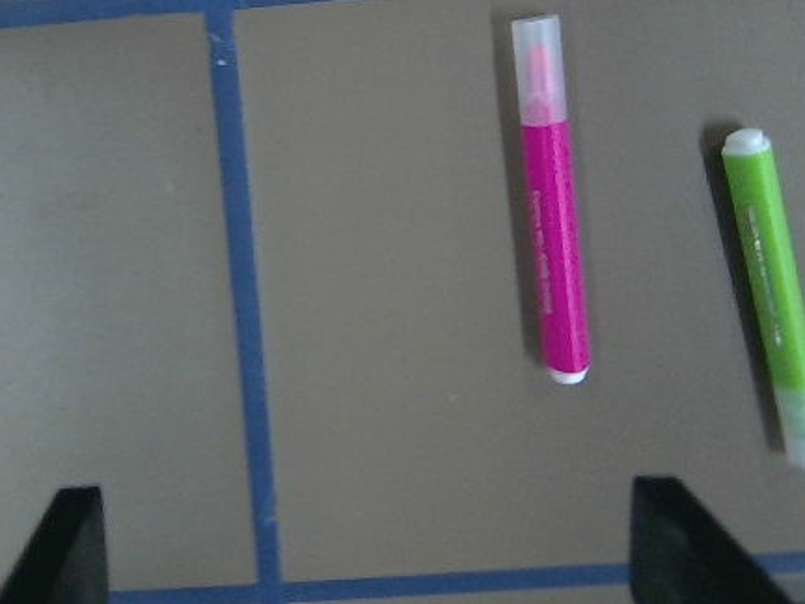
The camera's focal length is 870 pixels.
Which side would I find the pink pen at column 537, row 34 on relative to my fingers, left or right? Answer: Right
Distance the end effector must still advance to draw even with the pink pen? Roughly is fine. Answer: About 141 mm
Vertical misalignment, gripper frame, to the pink pen: how much and which way? Roughly is fine. Answer: 94 mm up
